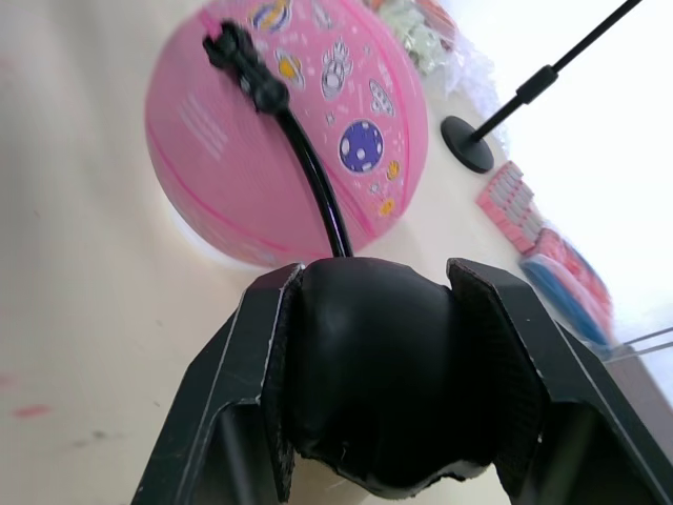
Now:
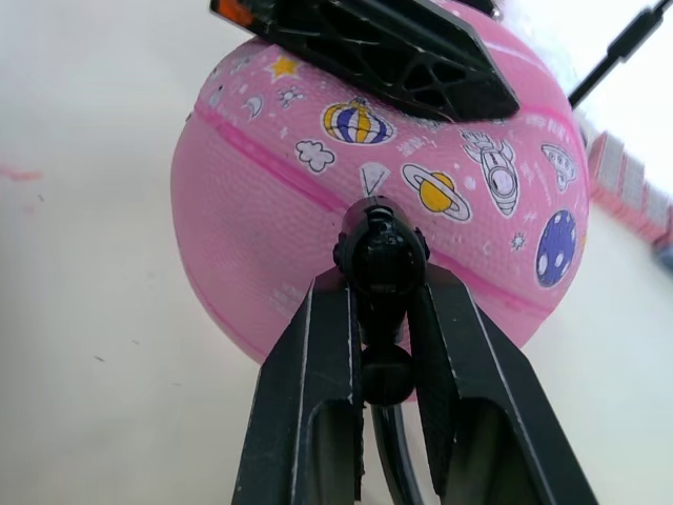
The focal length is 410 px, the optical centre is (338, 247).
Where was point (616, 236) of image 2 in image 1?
[494, 240]
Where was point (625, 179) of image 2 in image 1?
[514, 198]
